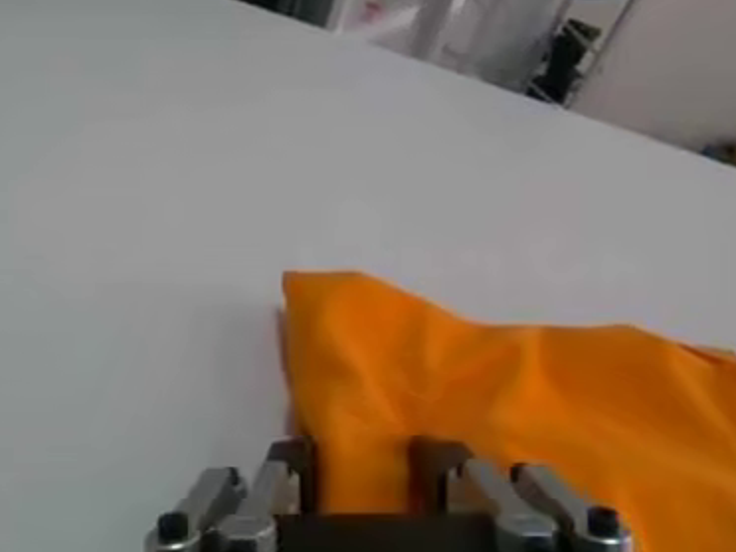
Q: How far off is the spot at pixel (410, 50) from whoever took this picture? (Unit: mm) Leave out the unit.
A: 1594
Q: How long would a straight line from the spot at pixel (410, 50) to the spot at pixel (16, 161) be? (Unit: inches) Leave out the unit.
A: 55.8
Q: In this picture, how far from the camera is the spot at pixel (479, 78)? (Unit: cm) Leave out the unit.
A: 201.8
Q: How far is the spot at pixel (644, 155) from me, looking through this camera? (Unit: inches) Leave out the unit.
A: 26.0
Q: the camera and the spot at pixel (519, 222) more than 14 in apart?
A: yes
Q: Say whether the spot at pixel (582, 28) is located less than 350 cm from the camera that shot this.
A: yes
